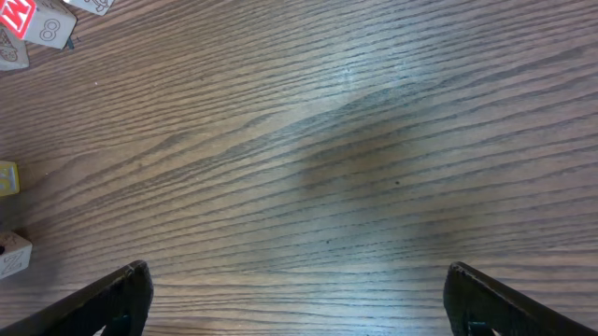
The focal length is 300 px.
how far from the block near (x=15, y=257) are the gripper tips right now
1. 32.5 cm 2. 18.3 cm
1
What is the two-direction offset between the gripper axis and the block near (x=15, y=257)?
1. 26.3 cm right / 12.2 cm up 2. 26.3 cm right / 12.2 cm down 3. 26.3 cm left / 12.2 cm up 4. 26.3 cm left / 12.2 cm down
4
